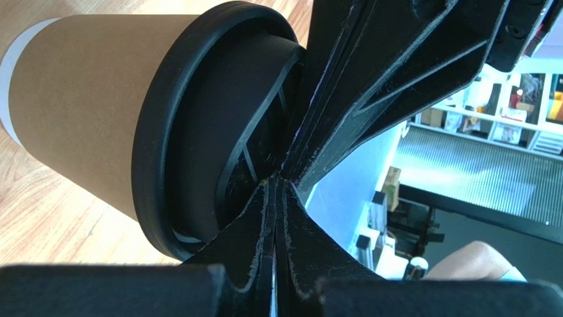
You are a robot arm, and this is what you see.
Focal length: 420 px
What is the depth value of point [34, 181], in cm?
I'd estimate 18.0 cm.

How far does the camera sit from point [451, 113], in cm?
Depth: 435.3 cm.

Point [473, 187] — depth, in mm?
I'd say 4227 mm.

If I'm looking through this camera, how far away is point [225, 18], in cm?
I'd estimate 11.9 cm.

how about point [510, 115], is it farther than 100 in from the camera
Yes.

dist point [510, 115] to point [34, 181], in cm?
My estimate is 468.5 cm.

